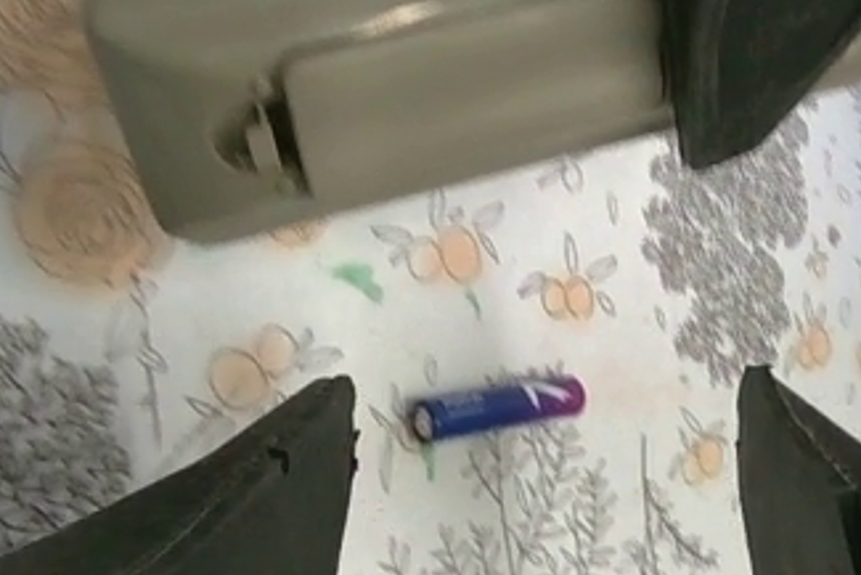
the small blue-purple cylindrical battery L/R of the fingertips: left
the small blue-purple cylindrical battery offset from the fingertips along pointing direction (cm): 4.6
